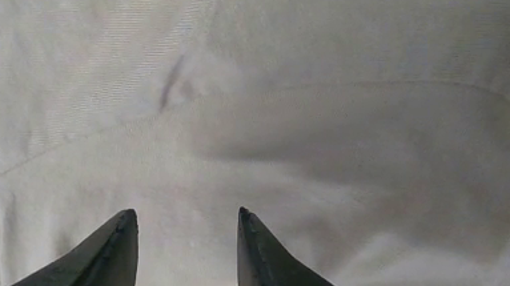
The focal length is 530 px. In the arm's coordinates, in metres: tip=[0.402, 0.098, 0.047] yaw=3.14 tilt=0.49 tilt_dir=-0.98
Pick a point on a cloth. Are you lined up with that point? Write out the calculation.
Cloth: at (31, 40)
Where the gripper would land: (215, 171)
Gap right in the picture ≈ -0.062 m
Gap up in the picture ≈ 0.041 m
Picture right, in the arm's axes = (cos(yaw), sin(yaw)) = (cos(3.14), sin(3.14)) = (-1.000, 0.002)
Picture up, in the arm's axes = (-sin(yaw), cos(yaw)) = (-0.002, -1.000)
Move = gap right × picture right + gap up × picture up = -0.062 × (-1.000, 0.002) + 0.041 × (-0.002, -1.000) = (0.062, -0.041) m
Goal = tip + move = (0.402, 0.098) + (0.062, -0.041) = (0.464, 0.057) m
Distance to move = √(0.062² + (-0.041)²) = 0.074 m
Lined up (within 0.02 m)? 0.074 ≥ 0.02, so no
